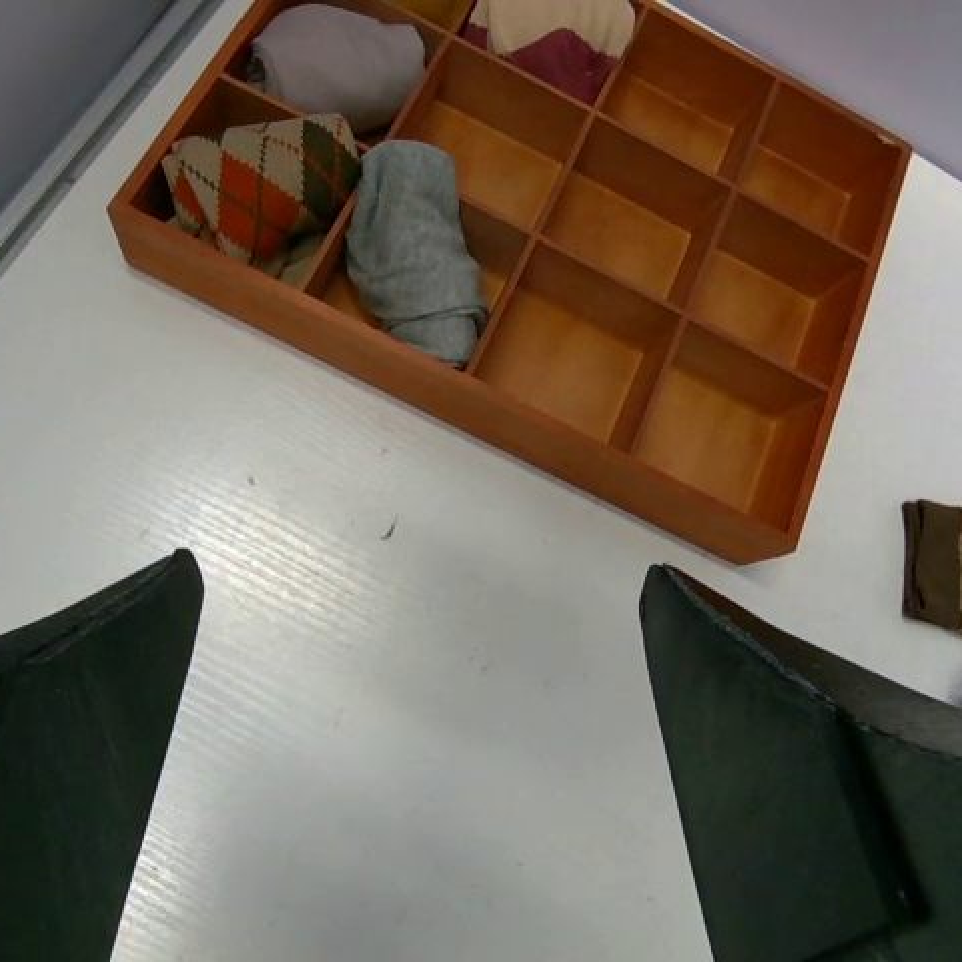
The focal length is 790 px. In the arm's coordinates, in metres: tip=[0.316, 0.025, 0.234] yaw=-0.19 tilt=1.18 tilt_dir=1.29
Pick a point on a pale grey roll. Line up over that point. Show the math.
Pale grey roll: pixel (411, 269)
Going straight down, the gripper lands at: (328, 658)
Offset right in the picture ≈ 0.023 m
Offset up in the picture ≈ 0.170 m
Picture right, in the arm's axes = (cos(yaw), sin(yaw)) = (cos(-0.19), sin(-0.19)) = (0.982, -0.189)
Picture up, in the arm's axes = (-sin(yaw), cos(yaw)) = (0.189, 0.982)
Move = offset right × picture right + offset up × picture up = 0.023 × (0.982, -0.189) + 0.170 × (0.189, 0.982) = (0.055, 0.163) m
Target = tip + move = (0.316, 0.025) + (0.055, 0.163) = (0.371, 0.188) m
Length of the move = √(0.055² + 0.163²) = 0.172 m
Already lined up (within 0.02 m)? 0.172 ≥ 0.02, so no
